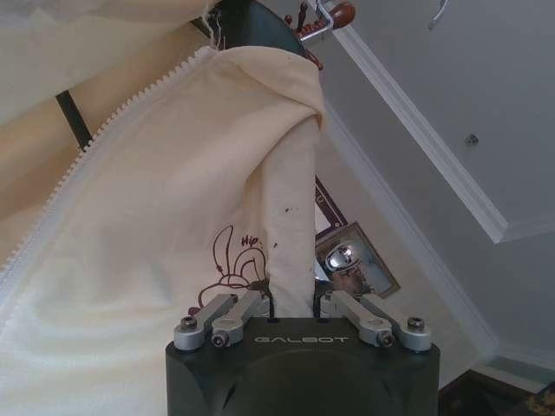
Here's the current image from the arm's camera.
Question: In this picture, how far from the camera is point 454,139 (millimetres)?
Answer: 2568 millimetres.

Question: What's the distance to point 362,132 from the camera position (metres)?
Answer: 3.556 metres.

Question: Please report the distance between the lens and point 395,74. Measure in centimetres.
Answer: 278.4 centimetres.

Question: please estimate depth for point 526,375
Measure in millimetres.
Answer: 2643 millimetres.

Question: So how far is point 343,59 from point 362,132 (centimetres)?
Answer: 77.4 centimetres.

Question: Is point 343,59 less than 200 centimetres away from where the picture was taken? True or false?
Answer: False.

